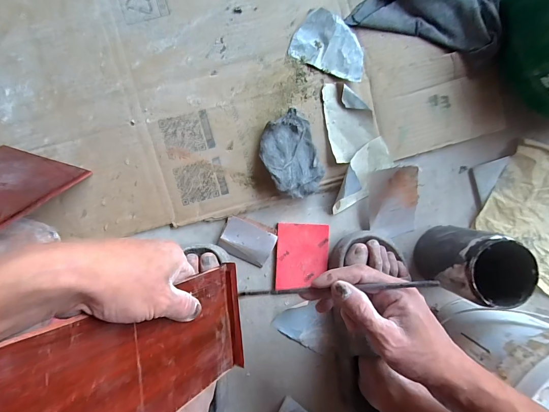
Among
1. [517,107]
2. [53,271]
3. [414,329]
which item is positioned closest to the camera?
[53,271]

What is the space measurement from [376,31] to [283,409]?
0.55 meters

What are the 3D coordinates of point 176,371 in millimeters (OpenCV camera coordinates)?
(-88, 149, 271)

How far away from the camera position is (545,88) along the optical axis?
1.353 feet

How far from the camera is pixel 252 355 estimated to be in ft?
1.45

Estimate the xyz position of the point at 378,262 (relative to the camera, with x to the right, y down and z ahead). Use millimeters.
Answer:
(139, 75, 403)

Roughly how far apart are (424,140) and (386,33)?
0.16 m

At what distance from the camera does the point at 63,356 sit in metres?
0.20

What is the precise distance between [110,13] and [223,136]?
203mm

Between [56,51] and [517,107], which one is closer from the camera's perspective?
[56,51]

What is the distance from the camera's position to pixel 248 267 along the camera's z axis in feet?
1.42

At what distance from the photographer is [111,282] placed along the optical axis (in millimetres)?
196

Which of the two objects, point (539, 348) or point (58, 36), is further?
point (58, 36)

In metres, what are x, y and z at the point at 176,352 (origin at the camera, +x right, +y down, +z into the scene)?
(-0.088, 0.132, 0.272)

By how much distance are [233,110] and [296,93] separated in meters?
0.09

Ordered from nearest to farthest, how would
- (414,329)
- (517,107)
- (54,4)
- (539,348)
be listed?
(414,329)
(539,348)
(54,4)
(517,107)

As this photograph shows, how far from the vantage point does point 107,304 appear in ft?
0.65

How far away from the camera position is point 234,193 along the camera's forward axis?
1.366ft

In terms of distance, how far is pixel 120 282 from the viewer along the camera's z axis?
0.20 m

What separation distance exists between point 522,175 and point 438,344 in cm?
33.5

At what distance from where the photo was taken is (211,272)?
1.025 feet

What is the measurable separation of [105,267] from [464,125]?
0.49 meters

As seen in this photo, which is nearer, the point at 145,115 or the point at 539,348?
the point at 539,348
